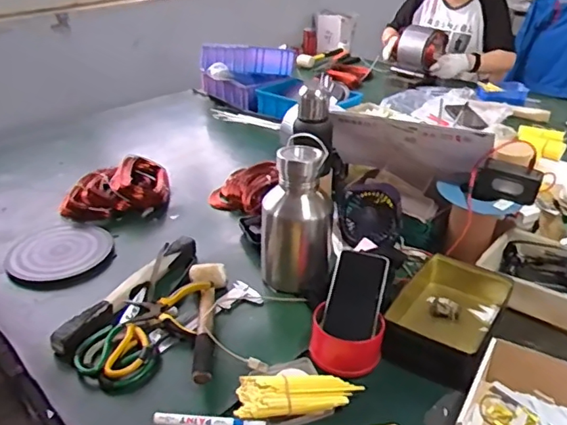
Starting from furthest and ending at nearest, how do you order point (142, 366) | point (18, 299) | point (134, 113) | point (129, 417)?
point (134, 113)
point (18, 299)
point (142, 366)
point (129, 417)

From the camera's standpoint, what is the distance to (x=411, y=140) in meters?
1.015

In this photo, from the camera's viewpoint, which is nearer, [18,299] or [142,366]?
[142,366]

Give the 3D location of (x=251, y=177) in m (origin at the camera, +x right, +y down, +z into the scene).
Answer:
(-0.074, -0.082, 1.235)

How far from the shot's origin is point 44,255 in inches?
39.97

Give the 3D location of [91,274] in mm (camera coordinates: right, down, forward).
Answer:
(-365, 119, 994)

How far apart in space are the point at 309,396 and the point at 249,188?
58.4cm

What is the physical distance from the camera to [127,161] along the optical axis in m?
1.251

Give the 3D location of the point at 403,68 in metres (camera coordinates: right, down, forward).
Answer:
(0.463, -0.555, 2.041)

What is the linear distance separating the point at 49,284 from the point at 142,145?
836 millimetres

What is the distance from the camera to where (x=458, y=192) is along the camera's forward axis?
999 mm

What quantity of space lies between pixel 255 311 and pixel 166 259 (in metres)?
0.208

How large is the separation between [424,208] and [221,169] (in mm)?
619

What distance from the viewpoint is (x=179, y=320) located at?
2.847ft

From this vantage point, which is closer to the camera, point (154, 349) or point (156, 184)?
point (154, 349)

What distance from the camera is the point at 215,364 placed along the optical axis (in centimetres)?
77.2

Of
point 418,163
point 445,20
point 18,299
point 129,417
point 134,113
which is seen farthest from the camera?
point 445,20

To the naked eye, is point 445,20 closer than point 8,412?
No

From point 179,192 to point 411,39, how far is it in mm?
1159

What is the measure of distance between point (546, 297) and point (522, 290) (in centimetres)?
3.6

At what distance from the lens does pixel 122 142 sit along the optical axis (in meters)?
1.670

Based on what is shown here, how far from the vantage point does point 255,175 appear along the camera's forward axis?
4.067ft

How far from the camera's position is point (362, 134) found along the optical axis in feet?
3.396
